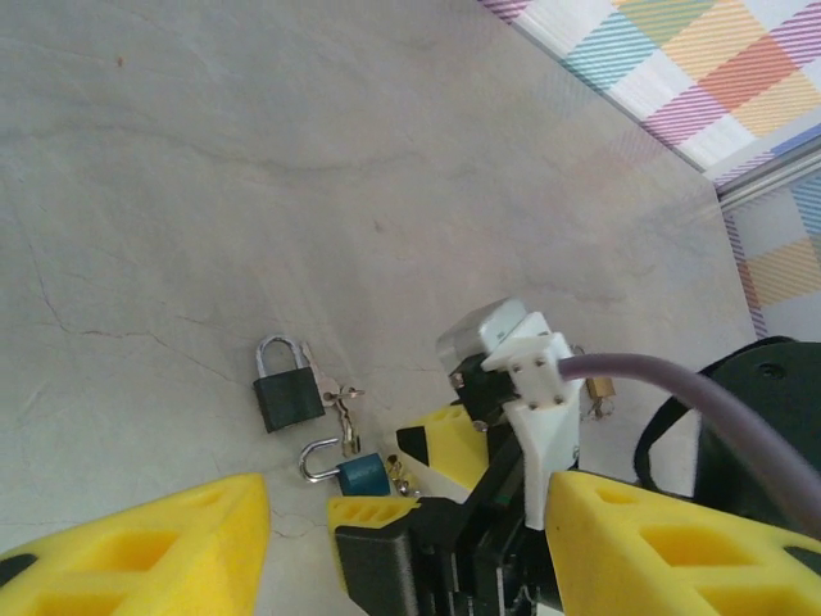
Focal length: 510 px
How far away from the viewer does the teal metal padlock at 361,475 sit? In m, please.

0.272 m

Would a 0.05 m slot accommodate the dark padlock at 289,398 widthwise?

yes

